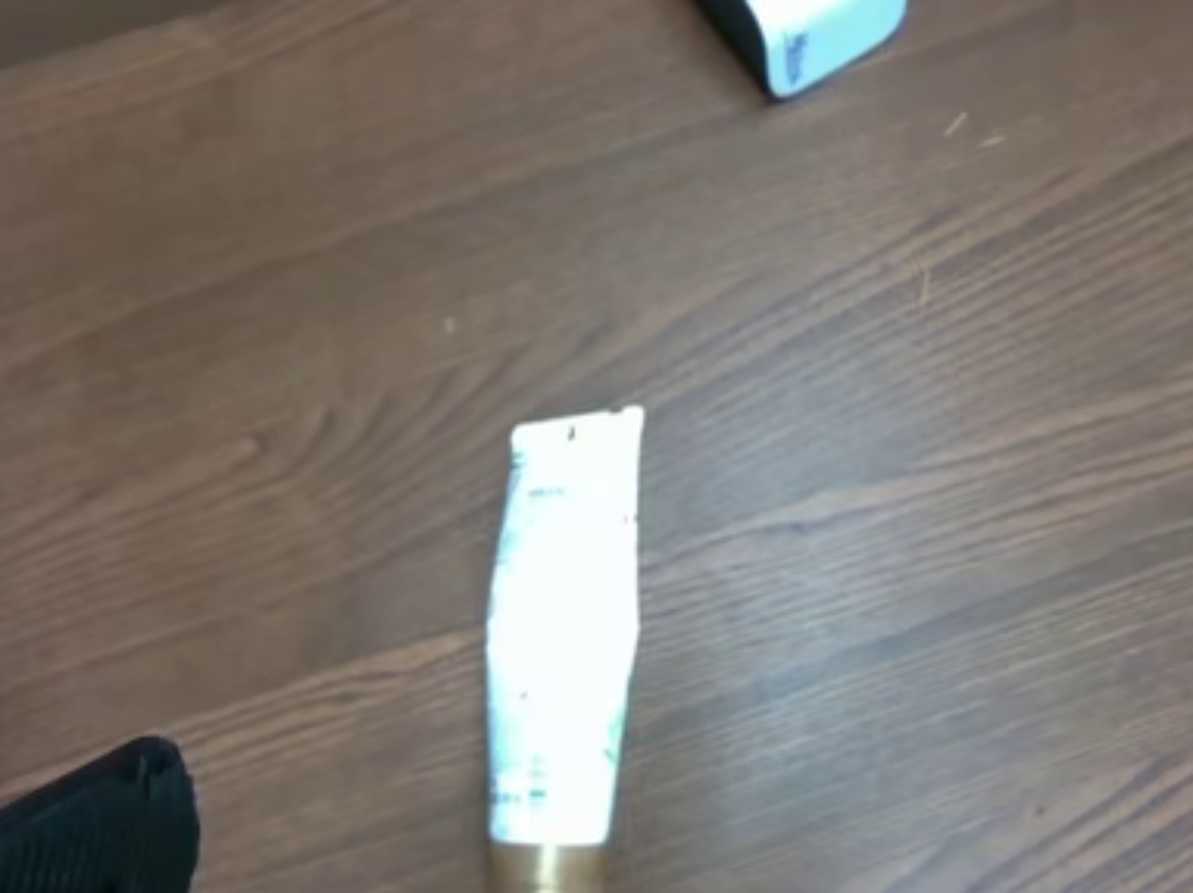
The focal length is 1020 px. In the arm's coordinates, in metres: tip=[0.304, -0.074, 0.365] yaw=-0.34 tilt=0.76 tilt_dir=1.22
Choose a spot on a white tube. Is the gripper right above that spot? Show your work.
White tube: pixel (566, 563)
Going straight down, the gripper lands at: (697, 766)
Gap right in the image ≈ -0.059 m
Gap up in the image ≈ 0.085 m
Image right, in the arm's axes = (cos(yaw), sin(yaw)) = (cos(-0.34), sin(-0.34)) = (0.943, -0.333)
Image up, in the arm's axes = (-sin(yaw), cos(yaw)) = (0.333, 0.943)
Move = gap right * image right + gap up * image up = -0.059 * (0.943, -0.333) + 0.085 * (0.333, 0.943) = (-0.027, 0.100) m
Target = tip + move = (0.304, -0.074) + (-0.027, 0.100) = (0.277, 0.026) m
Distance to move = sqrt((-0.027)^2 + 0.100^2) = 0.104 m
Lined up (within 0.02 m)? 0.104 >= 0.02, so no
